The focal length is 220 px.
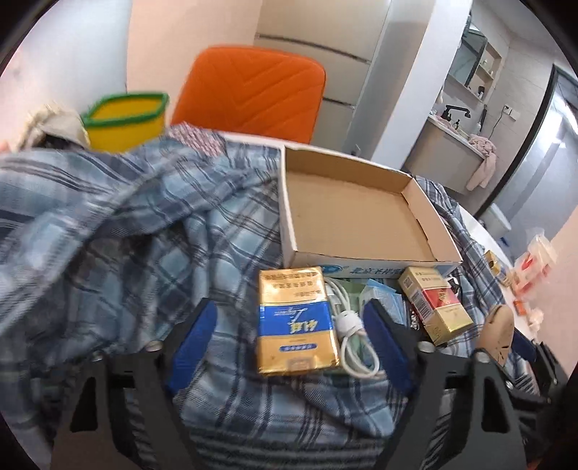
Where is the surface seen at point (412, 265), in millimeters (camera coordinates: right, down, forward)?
(136, 26, 215)

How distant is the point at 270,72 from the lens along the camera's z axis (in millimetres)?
371

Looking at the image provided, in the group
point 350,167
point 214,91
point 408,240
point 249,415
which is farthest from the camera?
point 214,91

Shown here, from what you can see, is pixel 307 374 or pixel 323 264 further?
pixel 323 264

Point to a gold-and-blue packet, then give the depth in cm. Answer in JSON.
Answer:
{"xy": [294, 321], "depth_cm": 15.5}

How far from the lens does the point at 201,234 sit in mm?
195

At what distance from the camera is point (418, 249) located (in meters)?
0.29

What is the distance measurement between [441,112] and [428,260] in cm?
177.0

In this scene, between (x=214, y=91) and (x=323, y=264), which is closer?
(x=323, y=264)

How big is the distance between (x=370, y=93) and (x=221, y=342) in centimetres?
157.4

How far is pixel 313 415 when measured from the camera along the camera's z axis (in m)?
0.13

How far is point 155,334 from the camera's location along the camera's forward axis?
0.14 m

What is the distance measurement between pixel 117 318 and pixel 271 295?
0.13 meters

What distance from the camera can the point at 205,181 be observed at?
0.25m

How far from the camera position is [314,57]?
2.271 ft

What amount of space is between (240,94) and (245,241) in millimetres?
380

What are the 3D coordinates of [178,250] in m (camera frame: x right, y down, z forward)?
(-0.108, 0.009, 0.201)

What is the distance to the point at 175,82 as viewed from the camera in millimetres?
1056
